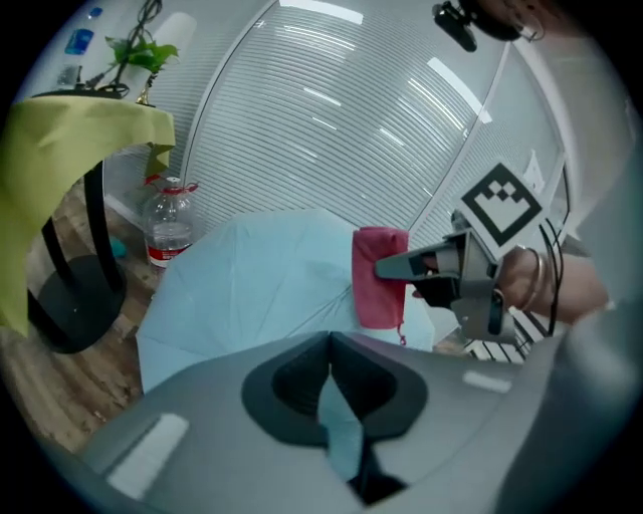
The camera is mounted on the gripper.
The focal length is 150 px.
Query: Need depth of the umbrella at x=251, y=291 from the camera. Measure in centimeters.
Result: About 26.1 cm
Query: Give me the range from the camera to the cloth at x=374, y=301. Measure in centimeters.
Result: About 21.1 cm
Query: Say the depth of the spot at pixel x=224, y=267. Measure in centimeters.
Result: About 28.5 cm
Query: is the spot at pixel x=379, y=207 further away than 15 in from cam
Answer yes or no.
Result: Yes
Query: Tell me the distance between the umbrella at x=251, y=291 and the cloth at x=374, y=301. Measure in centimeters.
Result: About 21.3 cm
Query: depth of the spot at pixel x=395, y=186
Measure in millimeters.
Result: About 593 mm
